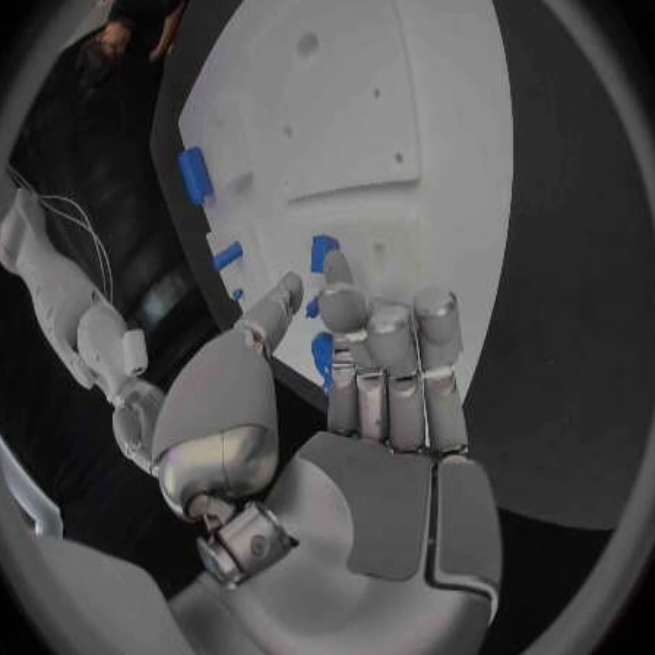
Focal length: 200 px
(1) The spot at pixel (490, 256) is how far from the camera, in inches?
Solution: Looks like 3.4 inches.
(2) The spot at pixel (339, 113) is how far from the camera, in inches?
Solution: Looks like 3.4 inches.
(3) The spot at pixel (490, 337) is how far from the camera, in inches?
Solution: Looks like 4.3 inches.
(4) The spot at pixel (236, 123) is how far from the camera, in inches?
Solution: Looks like 5.3 inches.
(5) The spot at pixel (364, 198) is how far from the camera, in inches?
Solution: Looks like 4.6 inches.
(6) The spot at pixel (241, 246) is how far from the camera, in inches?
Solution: Looks like 8.6 inches.
